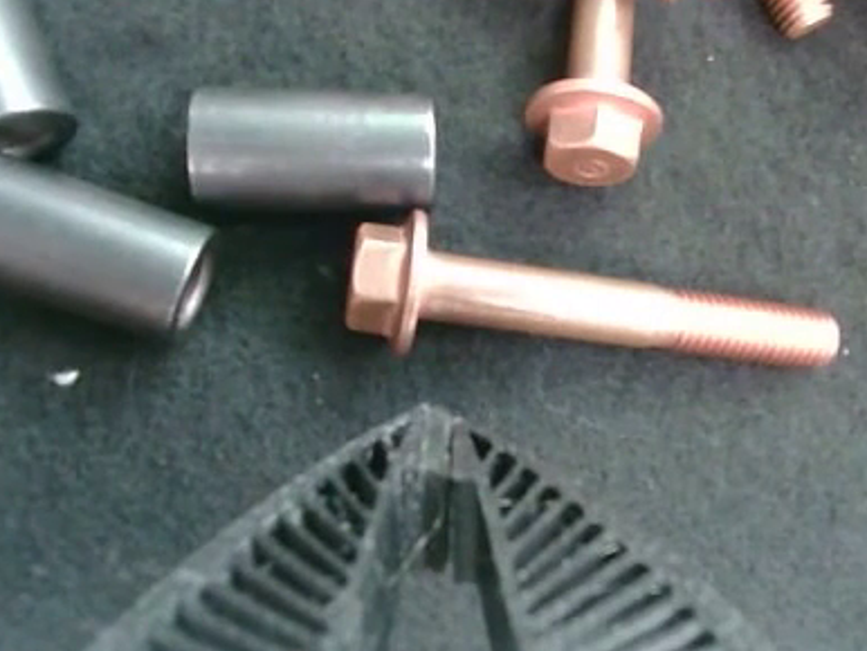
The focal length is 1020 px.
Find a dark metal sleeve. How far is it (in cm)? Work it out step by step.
Location: (68, 243)
Opposite edges: (48, 299), (88, 184)
Apparent span = sqrt((88 - 48)^2 + (299 - 184)^2) = 122 px
Physical span ≈ 1.7 cm
Distance = focal length * physical span / apparent span = 1020 * 1.7 / 122 = 14.2 cm
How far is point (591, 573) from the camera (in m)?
0.10
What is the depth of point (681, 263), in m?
0.17
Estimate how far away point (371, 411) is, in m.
0.15
